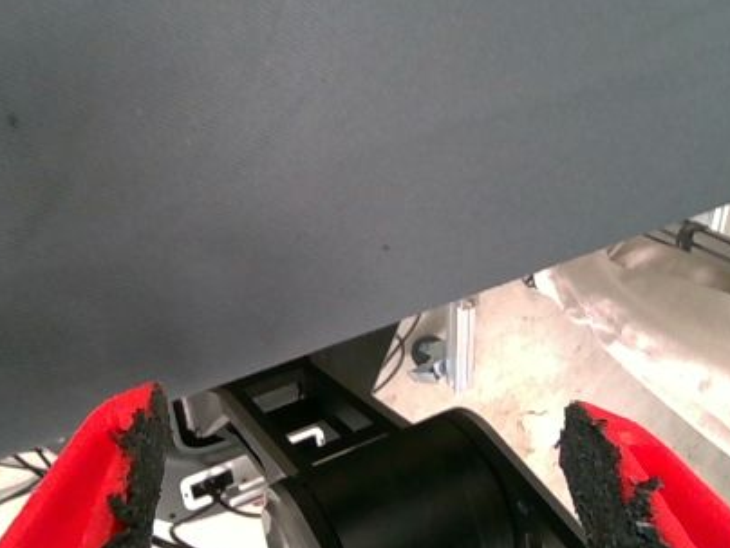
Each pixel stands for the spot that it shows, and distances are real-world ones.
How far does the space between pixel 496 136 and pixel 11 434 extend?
15.7cm

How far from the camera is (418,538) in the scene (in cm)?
49.1

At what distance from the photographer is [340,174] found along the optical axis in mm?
190

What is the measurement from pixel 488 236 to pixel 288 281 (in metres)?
0.07

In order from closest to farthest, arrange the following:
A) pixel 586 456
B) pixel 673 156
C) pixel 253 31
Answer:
pixel 586 456, pixel 253 31, pixel 673 156

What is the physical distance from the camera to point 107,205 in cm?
16.2

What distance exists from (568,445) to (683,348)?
4.005 ft

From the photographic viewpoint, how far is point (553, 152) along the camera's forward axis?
0.23 metres

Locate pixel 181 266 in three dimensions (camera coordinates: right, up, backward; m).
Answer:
(-0.047, 0.002, -0.178)

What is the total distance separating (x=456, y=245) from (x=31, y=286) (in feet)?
0.41

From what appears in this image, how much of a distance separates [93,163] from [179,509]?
0.87 m

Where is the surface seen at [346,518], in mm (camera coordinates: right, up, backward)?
(-14, -165, -482)

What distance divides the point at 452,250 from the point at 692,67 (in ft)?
0.34

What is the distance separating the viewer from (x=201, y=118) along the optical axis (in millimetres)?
164

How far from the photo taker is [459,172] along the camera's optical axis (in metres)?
0.21

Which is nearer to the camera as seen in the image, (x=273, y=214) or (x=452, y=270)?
(x=273, y=214)

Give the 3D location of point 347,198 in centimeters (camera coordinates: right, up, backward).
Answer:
(-0.5, 2.1, -19.5)

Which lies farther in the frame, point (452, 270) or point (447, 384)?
point (447, 384)

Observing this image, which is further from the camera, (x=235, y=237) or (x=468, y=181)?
(x=468, y=181)

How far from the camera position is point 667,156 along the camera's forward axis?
0.831 ft

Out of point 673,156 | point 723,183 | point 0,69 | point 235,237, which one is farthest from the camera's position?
point 723,183

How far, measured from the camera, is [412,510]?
1.629ft

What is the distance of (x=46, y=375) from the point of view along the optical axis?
17.1 centimetres
